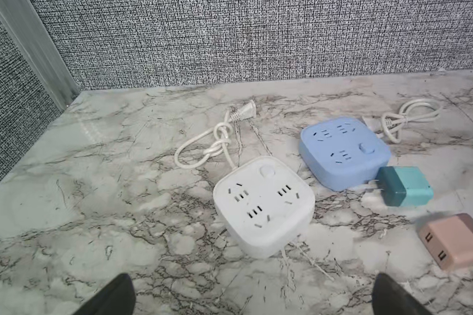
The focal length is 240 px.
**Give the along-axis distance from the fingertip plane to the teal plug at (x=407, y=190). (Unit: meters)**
0.160 meters more.

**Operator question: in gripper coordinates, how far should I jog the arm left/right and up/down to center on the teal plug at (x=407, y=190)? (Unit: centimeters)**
The alignment correction needed for the teal plug at (x=407, y=190) in the end effector's frame is 17.8 centimeters right and 7.3 centimeters down.

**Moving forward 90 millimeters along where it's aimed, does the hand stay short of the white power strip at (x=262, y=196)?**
yes

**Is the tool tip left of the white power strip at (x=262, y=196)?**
yes

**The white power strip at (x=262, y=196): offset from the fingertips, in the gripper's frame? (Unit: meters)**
The fingertips will meet the white power strip at (x=262, y=196) after a gripper-frame move of 0.017 meters right, 0.079 meters down and 0.160 meters forward.

